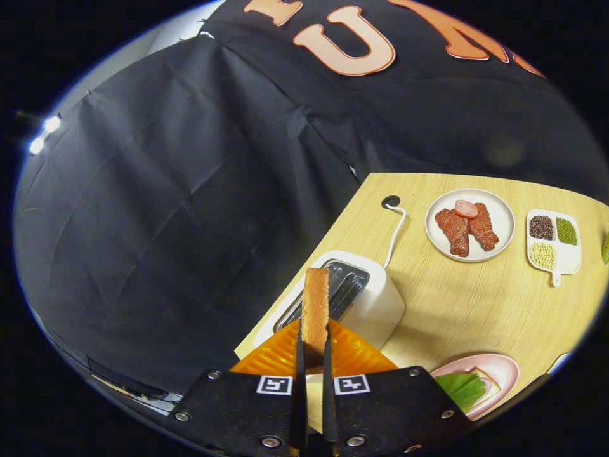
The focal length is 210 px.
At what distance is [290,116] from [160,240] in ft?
2.653

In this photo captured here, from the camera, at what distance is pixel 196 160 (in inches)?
27.33

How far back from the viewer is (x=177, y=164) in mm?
658

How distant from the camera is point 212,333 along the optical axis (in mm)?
796

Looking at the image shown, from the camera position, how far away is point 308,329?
0.113 metres

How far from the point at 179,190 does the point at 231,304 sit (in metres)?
0.595

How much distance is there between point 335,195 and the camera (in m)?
1.044

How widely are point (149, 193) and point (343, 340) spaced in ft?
2.711

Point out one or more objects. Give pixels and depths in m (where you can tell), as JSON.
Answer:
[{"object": "leafy greens", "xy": [461, 387]}, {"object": "pale bread slice", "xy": [488, 384]}, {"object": "wooden table", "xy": [474, 304], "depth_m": 0.242}, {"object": "orange ribbed tray", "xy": [356, 355], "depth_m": 0.087}, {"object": "white toaster", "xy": [366, 301], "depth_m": 0.217}]

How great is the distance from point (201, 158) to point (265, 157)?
0.282 meters

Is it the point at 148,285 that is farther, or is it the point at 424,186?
the point at 148,285

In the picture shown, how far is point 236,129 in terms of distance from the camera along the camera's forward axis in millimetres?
751

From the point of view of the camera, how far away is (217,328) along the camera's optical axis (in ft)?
2.654

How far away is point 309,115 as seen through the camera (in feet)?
2.721

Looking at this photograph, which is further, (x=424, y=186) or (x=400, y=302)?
(x=424, y=186)

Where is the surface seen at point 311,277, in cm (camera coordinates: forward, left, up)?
(14.3, -0.4, -4.0)

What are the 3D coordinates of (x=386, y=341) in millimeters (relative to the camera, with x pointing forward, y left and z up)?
(293, -142, -227)

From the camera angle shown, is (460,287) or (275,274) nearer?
(460,287)
